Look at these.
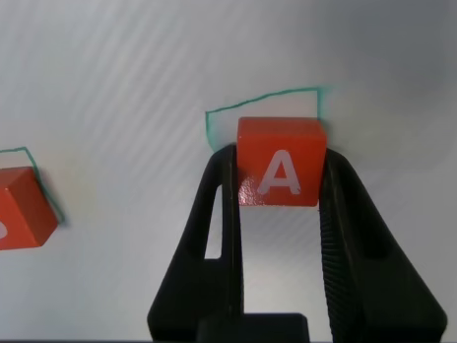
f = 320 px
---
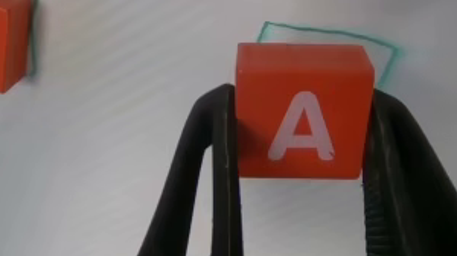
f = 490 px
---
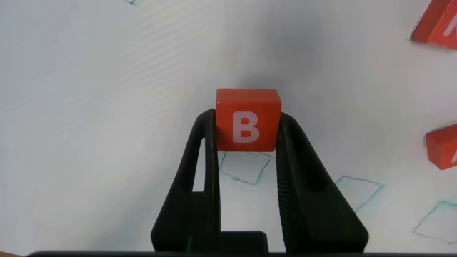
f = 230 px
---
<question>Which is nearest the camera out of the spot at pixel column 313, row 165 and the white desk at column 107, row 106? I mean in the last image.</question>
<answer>the spot at pixel column 313, row 165</answer>
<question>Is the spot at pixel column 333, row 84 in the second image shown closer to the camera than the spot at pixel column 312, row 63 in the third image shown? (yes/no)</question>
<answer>yes</answer>
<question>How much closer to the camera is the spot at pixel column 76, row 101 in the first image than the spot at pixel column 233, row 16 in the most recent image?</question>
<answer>3.5 centimeters</answer>
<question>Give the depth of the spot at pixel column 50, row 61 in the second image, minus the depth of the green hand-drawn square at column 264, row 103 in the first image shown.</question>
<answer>5.1 centimeters</answer>
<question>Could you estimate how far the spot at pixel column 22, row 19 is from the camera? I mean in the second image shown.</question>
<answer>around 15.3 centimeters</answer>
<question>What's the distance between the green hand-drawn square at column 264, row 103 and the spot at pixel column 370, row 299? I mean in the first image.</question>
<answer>around 7.4 centimeters</answer>
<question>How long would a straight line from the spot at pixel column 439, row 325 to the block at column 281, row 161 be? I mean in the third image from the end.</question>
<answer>around 6.3 centimeters</answer>
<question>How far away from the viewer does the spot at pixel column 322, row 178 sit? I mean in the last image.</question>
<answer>around 8.2 centimeters</answer>
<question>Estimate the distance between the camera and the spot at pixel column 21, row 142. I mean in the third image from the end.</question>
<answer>around 12.4 centimeters</answer>
